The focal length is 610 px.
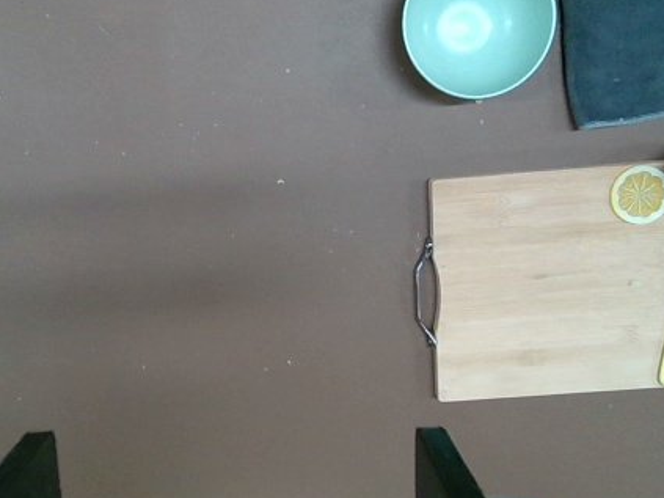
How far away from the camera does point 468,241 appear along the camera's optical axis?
2.048ft

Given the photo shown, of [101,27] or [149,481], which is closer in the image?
[101,27]

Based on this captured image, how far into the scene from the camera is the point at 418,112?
0.60m

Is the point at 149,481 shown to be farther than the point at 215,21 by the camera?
Yes

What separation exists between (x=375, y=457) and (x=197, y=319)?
250 mm

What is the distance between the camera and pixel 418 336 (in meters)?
0.65

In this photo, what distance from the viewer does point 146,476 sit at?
67.5 centimetres

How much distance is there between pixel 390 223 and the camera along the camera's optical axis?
0.62 meters

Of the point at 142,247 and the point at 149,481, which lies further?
the point at 149,481

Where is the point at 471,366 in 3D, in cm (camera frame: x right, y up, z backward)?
(14.5, -12.3, -65.9)

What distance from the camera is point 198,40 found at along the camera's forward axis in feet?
1.85

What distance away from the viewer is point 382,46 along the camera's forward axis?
577mm

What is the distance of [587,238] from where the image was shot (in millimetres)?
631

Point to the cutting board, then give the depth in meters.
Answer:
[558,286], 0.642 meters

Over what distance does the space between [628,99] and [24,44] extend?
59.0 cm

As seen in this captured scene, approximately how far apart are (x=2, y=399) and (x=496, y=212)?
0.56 m

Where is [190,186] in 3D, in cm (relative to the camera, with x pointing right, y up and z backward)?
(-14.2, 6.3, -59.8)

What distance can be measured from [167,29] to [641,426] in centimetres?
64.6
